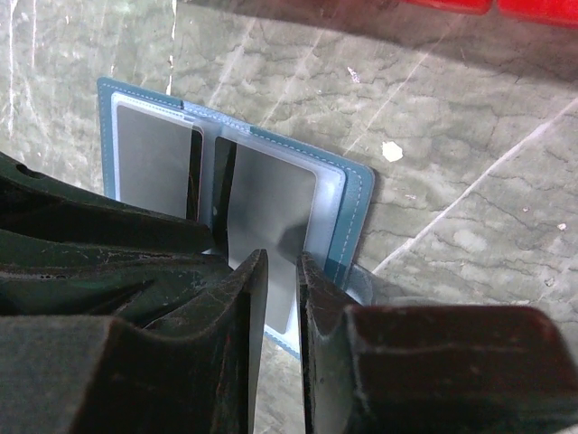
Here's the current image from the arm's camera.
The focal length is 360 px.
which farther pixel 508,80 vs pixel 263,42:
pixel 263,42
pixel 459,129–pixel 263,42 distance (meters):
0.082
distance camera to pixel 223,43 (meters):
0.151
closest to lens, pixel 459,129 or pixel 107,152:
pixel 459,129
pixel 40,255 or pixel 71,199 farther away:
pixel 71,199
